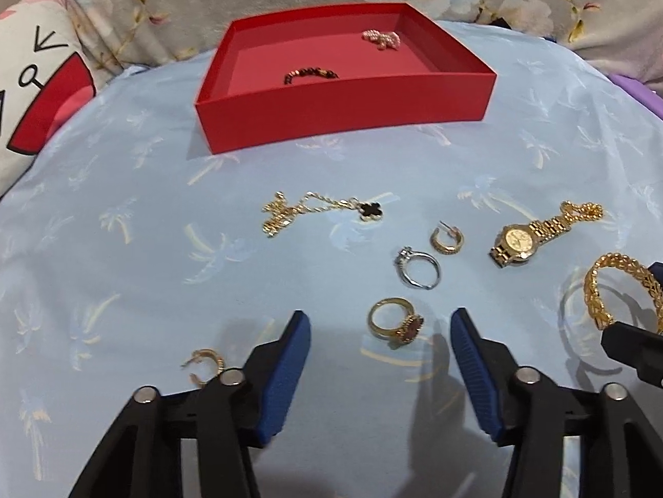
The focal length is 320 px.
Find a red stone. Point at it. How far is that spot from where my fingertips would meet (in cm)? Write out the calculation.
Where the fingertips would meet: pixel (377, 314), depth ≈ 13.1 cm
Red stone: pixel (396, 325), depth ≈ 13.6 cm
Ahead = object depth - fingertip depth = 13.6 - 13.1 = 0.5 cm
Right of the fingertips ≈ 0.8 cm
Down from the fingertips ≈ 0.7 cm
Distance = √(ahead² + right² + down²) = √(0.5² + 0.8² + 0.7²) = 1.2 cm
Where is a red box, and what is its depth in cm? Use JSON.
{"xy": [345, 105], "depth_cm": 22.2}
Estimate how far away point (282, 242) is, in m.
0.166
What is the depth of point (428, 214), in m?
0.184
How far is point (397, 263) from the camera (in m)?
0.159
